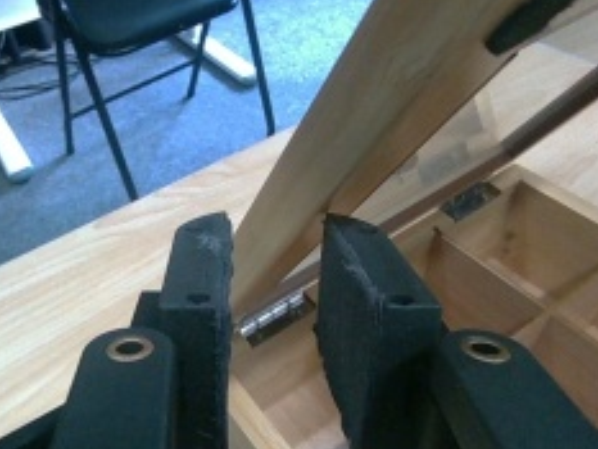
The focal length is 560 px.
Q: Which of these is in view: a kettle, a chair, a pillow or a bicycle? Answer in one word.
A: Chair
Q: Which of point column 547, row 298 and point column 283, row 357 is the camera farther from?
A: point column 547, row 298
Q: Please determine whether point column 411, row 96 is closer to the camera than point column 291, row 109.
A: yes
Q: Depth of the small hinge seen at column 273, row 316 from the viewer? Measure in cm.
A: about 26.8 cm
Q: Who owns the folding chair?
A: Can't tell from the photo.
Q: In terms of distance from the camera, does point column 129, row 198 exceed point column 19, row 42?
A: no
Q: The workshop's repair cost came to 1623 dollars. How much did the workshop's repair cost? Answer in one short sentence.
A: The repair cost 1623 dollars.
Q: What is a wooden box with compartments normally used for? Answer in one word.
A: Storage
